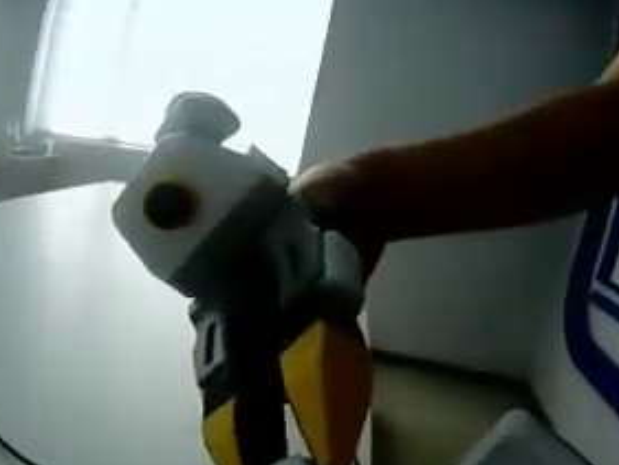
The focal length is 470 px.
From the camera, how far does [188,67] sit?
8.192 feet

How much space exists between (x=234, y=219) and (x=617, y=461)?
6.120ft

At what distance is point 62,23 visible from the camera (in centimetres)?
258.7

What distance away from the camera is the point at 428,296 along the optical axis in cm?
242.1

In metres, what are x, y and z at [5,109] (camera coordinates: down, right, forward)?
(-0.940, -2.076, 2.663)

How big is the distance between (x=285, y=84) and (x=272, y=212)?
92.38 inches

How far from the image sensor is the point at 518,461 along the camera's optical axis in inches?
11.65

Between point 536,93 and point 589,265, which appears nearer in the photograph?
point 589,265

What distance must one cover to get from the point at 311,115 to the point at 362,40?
47.8cm

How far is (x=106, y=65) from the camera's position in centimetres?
257.1

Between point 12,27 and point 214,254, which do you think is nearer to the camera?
point 214,254

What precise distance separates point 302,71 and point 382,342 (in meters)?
1.54

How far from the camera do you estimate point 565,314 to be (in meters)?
2.07

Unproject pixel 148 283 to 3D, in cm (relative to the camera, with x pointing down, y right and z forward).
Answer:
(9.3, -31.3, 86.6)

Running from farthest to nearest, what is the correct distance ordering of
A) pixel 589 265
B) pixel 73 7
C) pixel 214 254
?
1. pixel 73 7
2. pixel 589 265
3. pixel 214 254

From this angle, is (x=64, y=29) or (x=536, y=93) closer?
(x=536, y=93)

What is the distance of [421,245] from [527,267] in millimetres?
600

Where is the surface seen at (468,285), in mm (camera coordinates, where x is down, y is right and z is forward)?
(265, 848, 2376)

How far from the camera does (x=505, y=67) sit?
2139mm

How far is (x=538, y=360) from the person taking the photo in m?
2.31

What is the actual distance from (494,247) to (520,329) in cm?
50.1

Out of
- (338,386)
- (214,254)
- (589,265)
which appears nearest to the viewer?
(338,386)

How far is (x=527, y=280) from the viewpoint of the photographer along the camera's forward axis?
2314 mm
